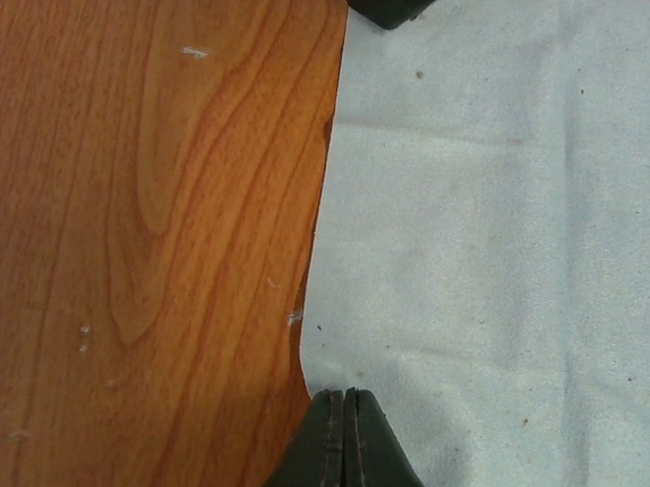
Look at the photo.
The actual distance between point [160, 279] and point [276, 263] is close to 2.7 cm.
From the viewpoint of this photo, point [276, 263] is 10.6 cm away.
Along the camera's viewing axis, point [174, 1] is 12.4 cm out.
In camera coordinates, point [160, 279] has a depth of 10.4 cm.
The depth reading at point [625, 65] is 12.2 cm.
